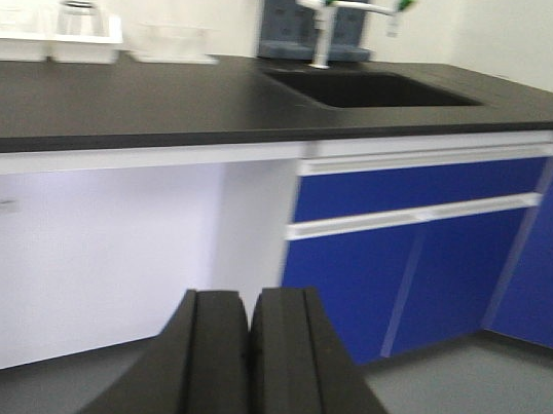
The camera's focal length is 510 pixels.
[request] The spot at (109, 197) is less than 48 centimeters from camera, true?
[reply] no
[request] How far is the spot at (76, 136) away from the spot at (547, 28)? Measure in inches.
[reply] I'd say 62.9 inches.
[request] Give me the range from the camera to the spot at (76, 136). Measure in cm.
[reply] Depth: 72.8 centimeters.
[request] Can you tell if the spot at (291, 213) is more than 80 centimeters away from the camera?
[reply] yes
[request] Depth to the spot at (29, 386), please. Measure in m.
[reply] 1.238 meters.
